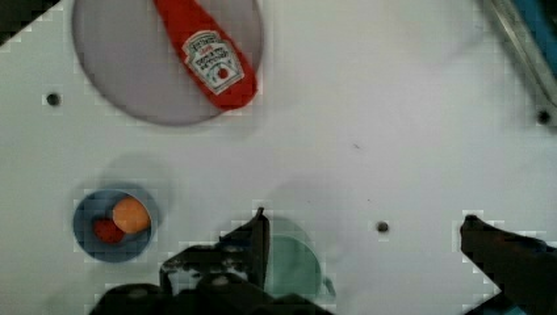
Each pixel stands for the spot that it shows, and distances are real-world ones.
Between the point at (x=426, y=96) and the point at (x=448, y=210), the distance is 6.0 inches.
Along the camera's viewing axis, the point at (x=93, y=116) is 21.2 inches out.
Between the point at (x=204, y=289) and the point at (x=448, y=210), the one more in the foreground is the point at (x=204, y=289).
